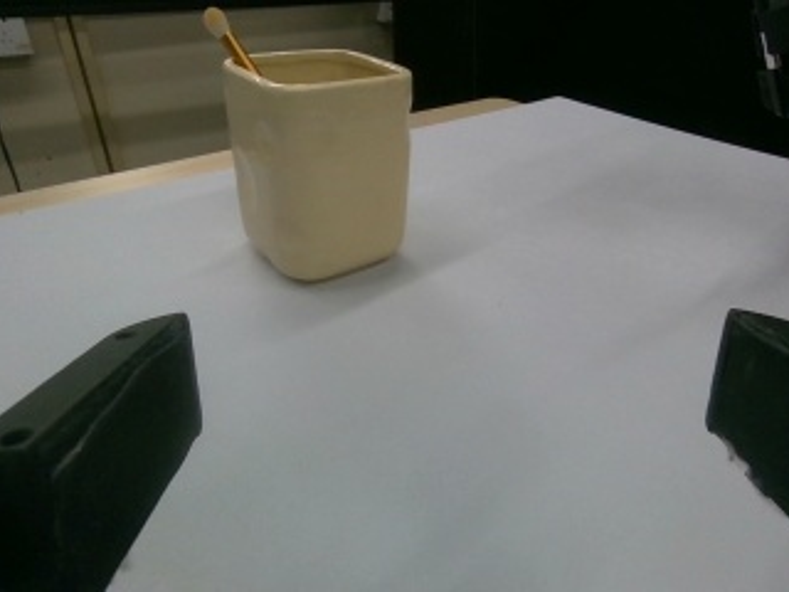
Exceeds 60mm in width: the cream square ceramic cup? yes
How much length does the cream square ceramic cup have? Measure in millimetres. 138mm
Range to the cream square ceramic cup? Measure in millimetres. 249mm
